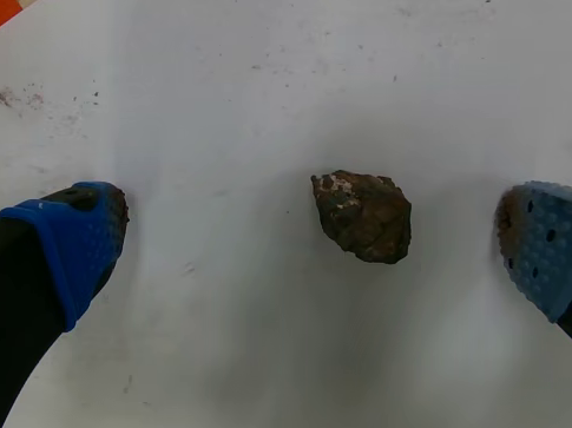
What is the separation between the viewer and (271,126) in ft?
0.360

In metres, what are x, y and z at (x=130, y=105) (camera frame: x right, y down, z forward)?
(-0.037, -0.026, 0.109)

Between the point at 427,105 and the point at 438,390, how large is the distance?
3.39 inches

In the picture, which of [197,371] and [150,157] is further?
[197,371]

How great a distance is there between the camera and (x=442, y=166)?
0.112 m

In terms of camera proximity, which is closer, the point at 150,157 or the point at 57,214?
the point at 57,214

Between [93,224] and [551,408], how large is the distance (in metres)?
0.141

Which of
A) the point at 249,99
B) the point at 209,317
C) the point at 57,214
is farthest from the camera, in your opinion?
the point at 209,317

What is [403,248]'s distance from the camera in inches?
4.04

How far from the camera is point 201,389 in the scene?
143 mm

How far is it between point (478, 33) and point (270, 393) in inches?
4.46

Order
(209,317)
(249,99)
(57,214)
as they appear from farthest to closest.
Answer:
(209,317) → (249,99) → (57,214)

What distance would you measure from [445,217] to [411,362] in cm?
4.7

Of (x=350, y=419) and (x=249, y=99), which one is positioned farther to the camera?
(x=350, y=419)

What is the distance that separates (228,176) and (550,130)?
77 millimetres

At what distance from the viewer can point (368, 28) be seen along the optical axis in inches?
3.95

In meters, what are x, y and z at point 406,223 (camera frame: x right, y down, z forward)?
(0.026, 0.002, 0.100)

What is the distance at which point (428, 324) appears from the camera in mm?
131

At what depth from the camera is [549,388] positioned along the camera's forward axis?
0.139 meters

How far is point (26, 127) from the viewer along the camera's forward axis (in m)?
0.112

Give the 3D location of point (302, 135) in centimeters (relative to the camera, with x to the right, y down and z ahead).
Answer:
(0.4, -1.9, 11.0)

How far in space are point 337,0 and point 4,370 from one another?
9.5 centimetres

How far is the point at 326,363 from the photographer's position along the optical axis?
0.452 ft
